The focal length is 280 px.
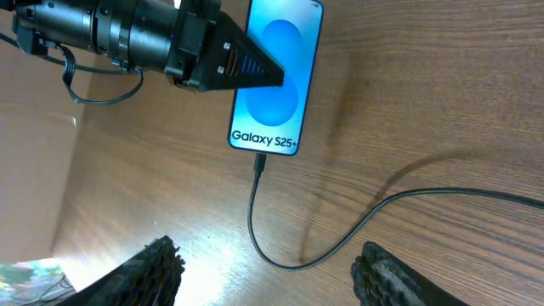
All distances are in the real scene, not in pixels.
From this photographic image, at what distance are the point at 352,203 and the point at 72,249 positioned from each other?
730 mm

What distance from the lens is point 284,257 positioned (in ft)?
1.042

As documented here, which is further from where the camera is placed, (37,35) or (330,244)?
(330,244)

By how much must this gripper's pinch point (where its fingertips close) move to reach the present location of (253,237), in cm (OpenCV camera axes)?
(-2.0, 7.2, 25.1)

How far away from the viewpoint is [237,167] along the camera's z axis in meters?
0.383

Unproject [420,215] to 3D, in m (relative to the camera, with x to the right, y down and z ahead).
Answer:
(0.132, 0.056, 0.241)

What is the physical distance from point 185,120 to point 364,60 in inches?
12.04

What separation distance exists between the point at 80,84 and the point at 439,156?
2.830 feet

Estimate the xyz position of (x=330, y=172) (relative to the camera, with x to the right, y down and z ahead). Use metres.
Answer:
(0.065, 0.022, 0.298)

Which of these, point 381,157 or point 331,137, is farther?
point 331,137

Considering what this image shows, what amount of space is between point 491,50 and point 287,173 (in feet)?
0.731

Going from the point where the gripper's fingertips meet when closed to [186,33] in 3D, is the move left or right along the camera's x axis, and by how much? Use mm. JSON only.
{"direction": "left", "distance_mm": 62}

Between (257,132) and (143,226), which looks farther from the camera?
(143,226)

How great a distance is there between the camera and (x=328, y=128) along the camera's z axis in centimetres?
30.8

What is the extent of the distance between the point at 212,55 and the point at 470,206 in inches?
9.56

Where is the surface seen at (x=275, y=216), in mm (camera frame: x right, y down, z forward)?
(7, 77, 332)

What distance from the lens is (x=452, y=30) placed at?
247mm

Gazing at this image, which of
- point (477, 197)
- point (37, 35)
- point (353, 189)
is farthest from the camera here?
point (353, 189)

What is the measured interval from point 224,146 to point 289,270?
0.192 m

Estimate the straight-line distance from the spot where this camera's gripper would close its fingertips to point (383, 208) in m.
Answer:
0.198

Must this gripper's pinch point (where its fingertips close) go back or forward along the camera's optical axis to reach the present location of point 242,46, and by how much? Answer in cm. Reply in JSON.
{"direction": "forward", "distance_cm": 14.4}

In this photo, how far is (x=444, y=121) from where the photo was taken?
0.240 m

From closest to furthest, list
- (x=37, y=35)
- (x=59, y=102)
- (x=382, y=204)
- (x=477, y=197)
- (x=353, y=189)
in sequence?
(x=37, y=35), (x=477, y=197), (x=382, y=204), (x=353, y=189), (x=59, y=102)

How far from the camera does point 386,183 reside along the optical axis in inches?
10.32

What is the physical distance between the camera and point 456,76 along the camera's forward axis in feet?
0.787

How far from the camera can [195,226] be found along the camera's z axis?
1.371ft

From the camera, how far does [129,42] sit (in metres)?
0.205
